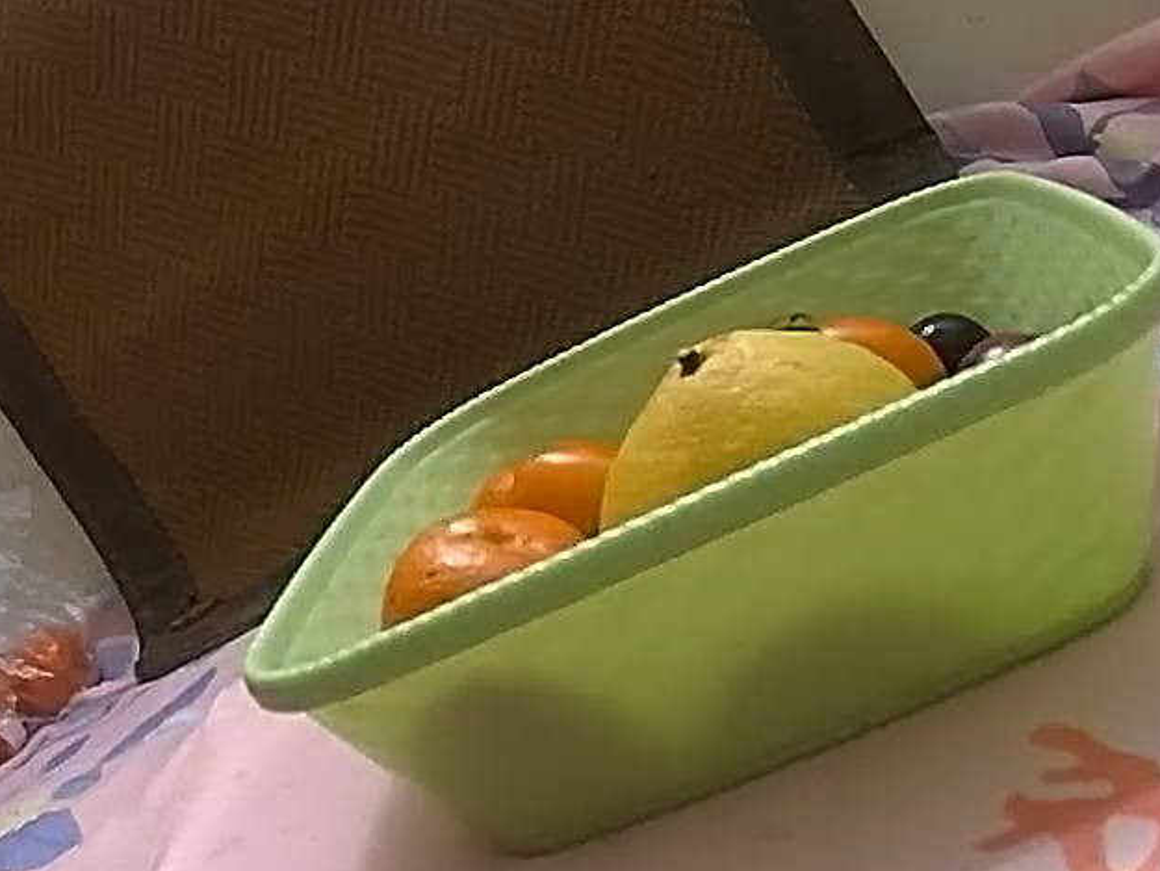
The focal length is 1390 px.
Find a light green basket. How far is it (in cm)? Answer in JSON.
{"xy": [954, 533], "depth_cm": 20.6}
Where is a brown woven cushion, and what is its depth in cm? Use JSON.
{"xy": [407, 30], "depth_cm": 48.3}
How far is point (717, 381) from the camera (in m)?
0.227
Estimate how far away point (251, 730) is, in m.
0.372
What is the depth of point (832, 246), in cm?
34.3
